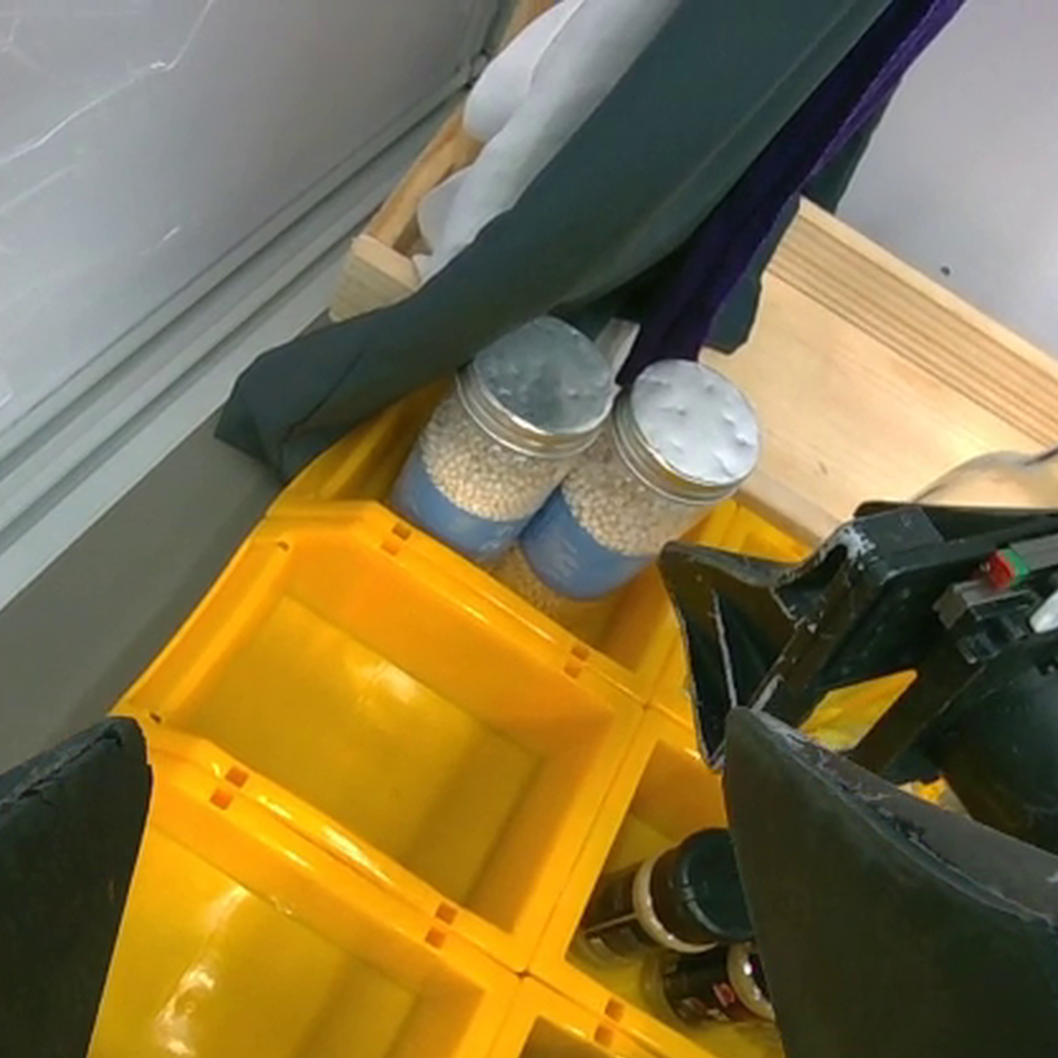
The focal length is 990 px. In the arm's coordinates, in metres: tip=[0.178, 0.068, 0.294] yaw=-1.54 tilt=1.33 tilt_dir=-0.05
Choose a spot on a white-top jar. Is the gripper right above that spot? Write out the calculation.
White-top jar: at (522, 411)
Where the gripper would land: (214, 950)
Error right in the picture ≈ 0.074 m
Error up in the picture ≈ 0.168 m
Picture right, in the arm's axes = (cos(yaw), sin(yaw)) = (cos(-1.54), sin(-1.54)) = (0.031, -1.000)
Picture up, in the arm's axes = (-sin(yaw), cos(yaw)) = (1.000, 0.031)
Move = error right * picture right + error up * picture up = 0.074 * (0.031, -1.000) + 0.168 * (1.000, 0.031) = (0.170, -0.069) m
Goal = tip + move = (0.178, 0.068) + (0.170, -0.069) = (0.348, -0.001) m
Length of the move = sqrt(0.170^2 + (-0.069)^2) = 0.183 m
Lined up (within 0.02 m)? 0.183 >= 0.02, so no
